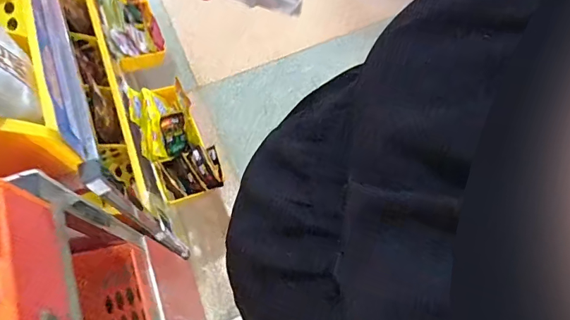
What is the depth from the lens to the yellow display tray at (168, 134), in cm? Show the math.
Opposite edges: (127, 86), (171, 204)
Physical span parallel to the image plane: about 30.8 cm
Span in the image = sqrt((171 - 127)^2 + (204 - 86)^2) = 126 px
Focal length: about 400 px
Depth = focal length * physical span / span in the image = 400 * 30.8 / 126 = 97.8 cm
